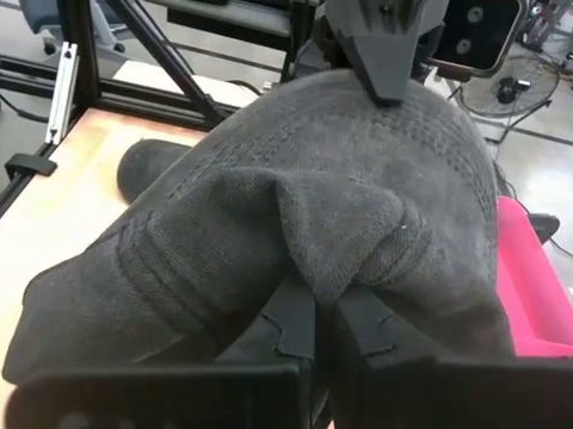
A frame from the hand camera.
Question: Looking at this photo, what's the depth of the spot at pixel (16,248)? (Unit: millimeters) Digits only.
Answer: 440

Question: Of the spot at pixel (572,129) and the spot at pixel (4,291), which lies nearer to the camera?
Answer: spot at pixel (4,291)

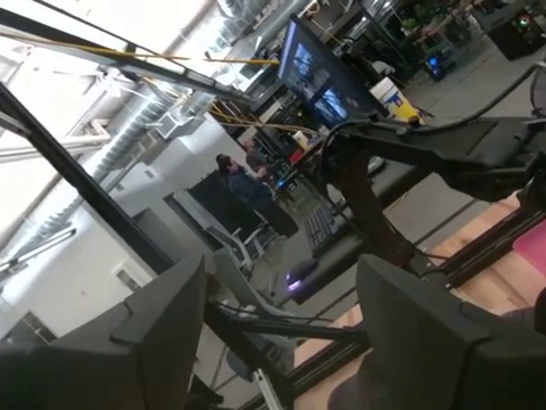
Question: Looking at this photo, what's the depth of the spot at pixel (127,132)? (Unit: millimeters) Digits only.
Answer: 4667

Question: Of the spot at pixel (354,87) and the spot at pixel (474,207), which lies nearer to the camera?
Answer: spot at pixel (354,87)

